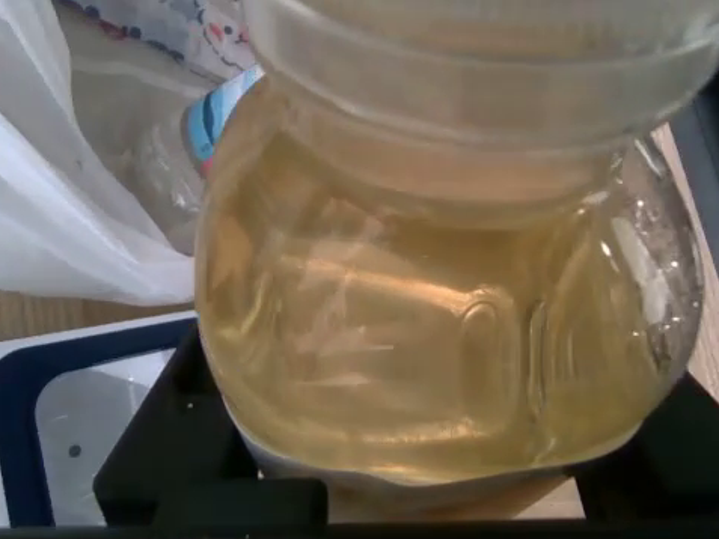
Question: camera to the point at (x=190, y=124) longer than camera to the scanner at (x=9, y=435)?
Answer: Yep

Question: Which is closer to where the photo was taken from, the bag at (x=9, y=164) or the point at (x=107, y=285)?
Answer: The bag at (x=9, y=164)

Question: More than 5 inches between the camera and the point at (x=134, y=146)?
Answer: Yep

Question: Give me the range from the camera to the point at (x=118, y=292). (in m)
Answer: 0.210 metres

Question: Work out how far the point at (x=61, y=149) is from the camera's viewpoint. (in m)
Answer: 0.174 metres

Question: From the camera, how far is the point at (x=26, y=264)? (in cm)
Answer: 18.3 centimetres

